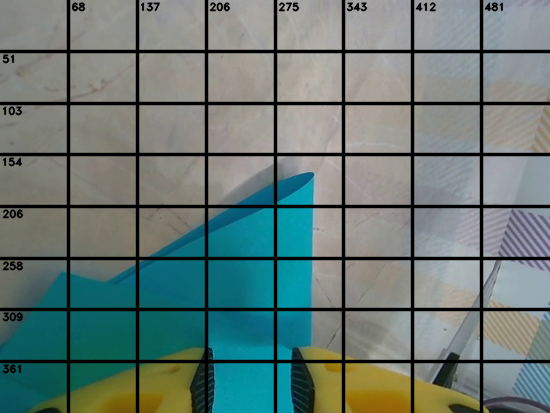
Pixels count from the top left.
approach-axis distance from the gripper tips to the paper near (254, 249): 1.1 centimeters.
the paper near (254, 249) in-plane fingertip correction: Right by 0.1 centimeters, up by 2.6 centimeters.
